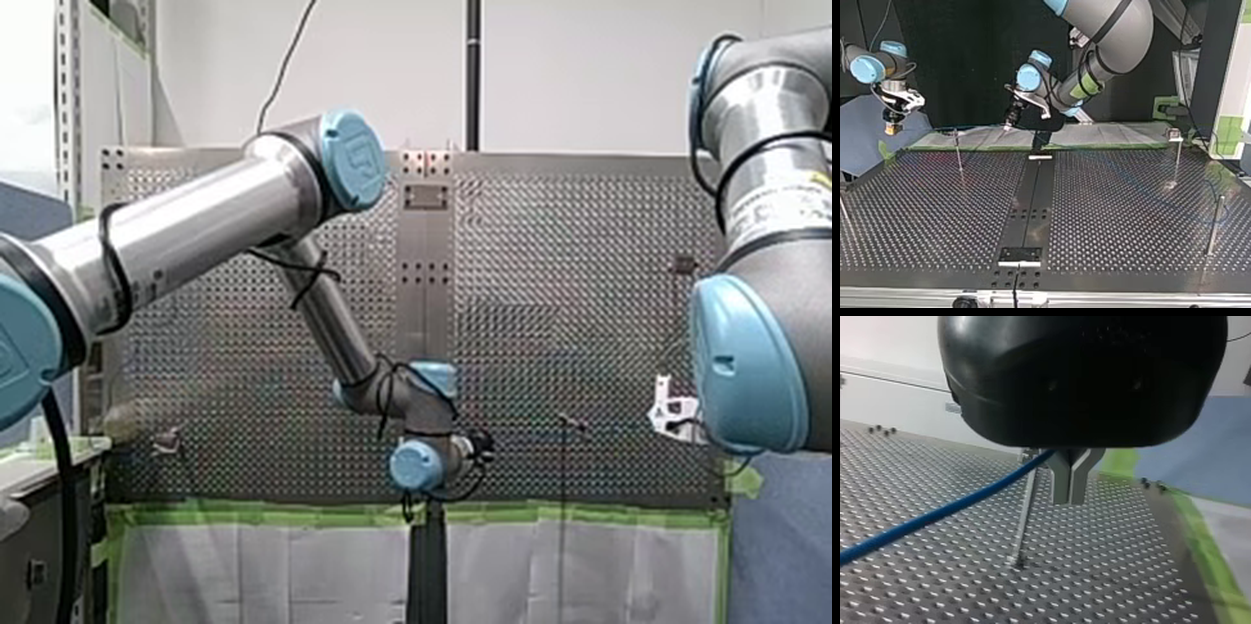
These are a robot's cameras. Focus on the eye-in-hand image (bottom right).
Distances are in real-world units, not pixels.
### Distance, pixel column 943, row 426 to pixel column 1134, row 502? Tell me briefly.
Around 0.769 m, point to point.

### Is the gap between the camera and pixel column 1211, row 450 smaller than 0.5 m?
no

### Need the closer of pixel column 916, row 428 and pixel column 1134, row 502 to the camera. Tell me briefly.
Pixel column 1134, row 502 is the nearer one.

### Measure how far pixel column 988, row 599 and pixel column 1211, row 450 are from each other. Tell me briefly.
Around 0.832 m, point to point.

